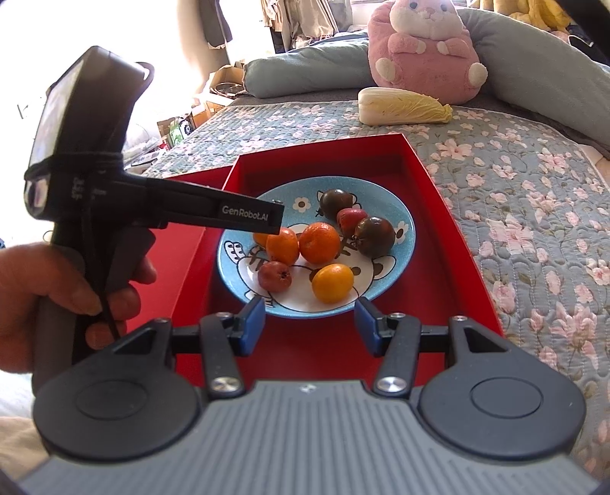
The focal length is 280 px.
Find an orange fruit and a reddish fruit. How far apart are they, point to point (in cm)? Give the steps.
Orange fruit: pixel (318, 241), depth ~ 26.5 cm
Reddish fruit: pixel (274, 275), depth ~ 25.1 cm
Difference in the image plane ~ 5.0 cm
Depth difference = 26.5 - 25.1 = 1.4 cm
Straight-line distance = sqrt(difference in the image plane**2 + depth difference**2) = sqrt(5.0**2 + 1.4**2) = 5.2 cm
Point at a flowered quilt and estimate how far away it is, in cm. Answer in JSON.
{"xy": [528, 201], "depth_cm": 30.4}
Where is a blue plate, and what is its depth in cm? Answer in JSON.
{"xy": [240, 256], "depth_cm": 29.8}
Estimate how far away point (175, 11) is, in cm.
141.5
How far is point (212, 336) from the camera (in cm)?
7.8
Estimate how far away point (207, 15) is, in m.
1.661
